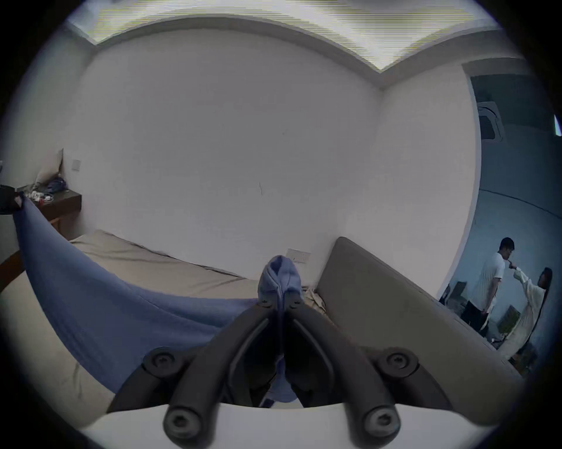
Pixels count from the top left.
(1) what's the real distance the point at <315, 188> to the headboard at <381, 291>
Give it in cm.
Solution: 75.0 centimetres
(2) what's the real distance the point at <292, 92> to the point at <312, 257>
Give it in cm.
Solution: 120.1 centimetres
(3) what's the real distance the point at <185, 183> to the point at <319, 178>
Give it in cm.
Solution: 88.1 centimetres
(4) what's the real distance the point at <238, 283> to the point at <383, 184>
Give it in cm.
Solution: 118.0 centimetres
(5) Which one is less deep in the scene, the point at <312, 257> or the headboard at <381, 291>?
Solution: The headboard at <381, 291>
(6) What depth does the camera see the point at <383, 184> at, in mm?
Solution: 934 millimetres
